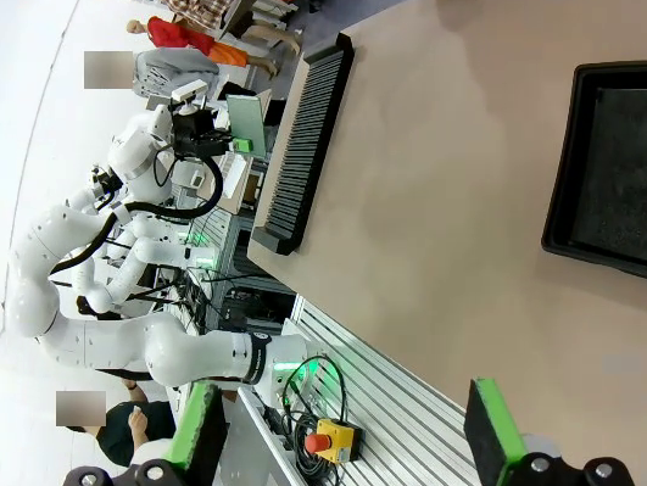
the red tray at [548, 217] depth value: Not in view
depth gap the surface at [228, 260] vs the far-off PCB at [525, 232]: Not visible
